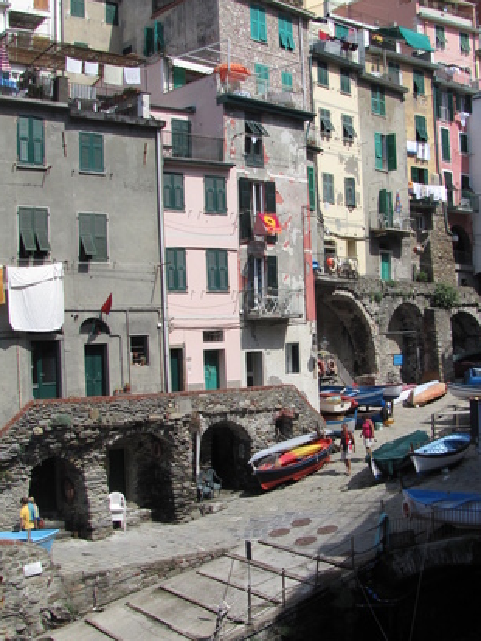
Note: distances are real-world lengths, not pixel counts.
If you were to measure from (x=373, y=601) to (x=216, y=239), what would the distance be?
17.6 meters

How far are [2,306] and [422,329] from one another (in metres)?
29.2

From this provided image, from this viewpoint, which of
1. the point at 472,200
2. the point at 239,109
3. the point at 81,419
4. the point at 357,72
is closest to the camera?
the point at 81,419

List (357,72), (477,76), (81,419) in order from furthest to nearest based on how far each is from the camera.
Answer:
(477,76) > (357,72) > (81,419)

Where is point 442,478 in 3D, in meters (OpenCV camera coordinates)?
(6.98, 5.46, 27.48)

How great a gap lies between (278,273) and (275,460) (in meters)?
9.11

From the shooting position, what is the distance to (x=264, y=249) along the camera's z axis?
1397 inches

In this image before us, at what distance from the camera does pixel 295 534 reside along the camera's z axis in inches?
972

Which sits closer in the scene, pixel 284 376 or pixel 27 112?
pixel 27 112

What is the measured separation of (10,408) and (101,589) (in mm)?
7729

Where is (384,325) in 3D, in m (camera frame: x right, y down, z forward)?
(8.20, 0.27, 45.65)

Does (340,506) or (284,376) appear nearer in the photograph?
(340,506)

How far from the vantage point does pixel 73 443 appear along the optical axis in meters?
26.9

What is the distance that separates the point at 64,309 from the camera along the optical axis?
29033mm

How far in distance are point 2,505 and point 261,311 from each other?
13.7 meters

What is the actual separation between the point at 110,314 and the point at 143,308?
4.47ft

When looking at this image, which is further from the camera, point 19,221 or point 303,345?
point 303,345

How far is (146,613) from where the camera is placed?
69.6ft

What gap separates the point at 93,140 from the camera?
30.1 m

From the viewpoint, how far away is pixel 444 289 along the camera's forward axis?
50066mm

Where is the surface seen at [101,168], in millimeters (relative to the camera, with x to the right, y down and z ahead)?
(-5123, -5630, 30220)

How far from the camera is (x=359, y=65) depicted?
48.6 metres

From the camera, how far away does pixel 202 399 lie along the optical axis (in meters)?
30.5
